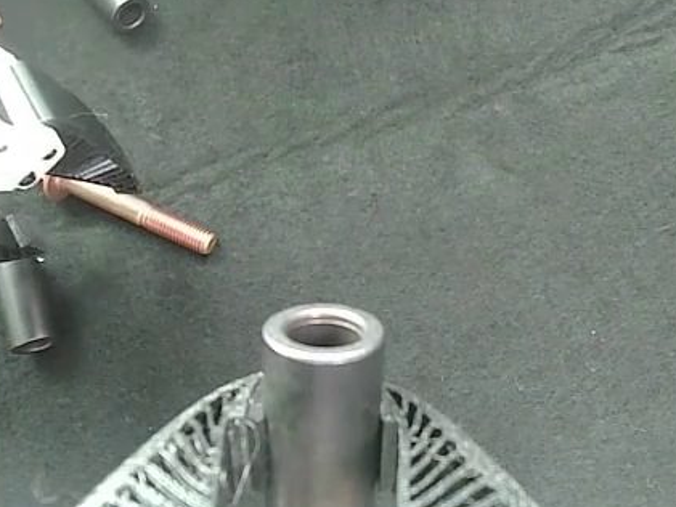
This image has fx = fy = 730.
### Tell me the distance from the viewpoint to point 365,486. Answer in mm.
122

### Tell me the distance from the viewpoint to point 628,268. Answer in mm.
262

### Tell me the distance from the viewpoint to point 153,64. Answer in mm.
313

### Tell me the distance from the viewpoint to point 434,352. Answer in mm.
264

### Tell me the distance from the viewpoint to point 122,89. Answer in mm.
312

### Tell me the distance from the viewpoint to point 660,92. Answer in mm.
279

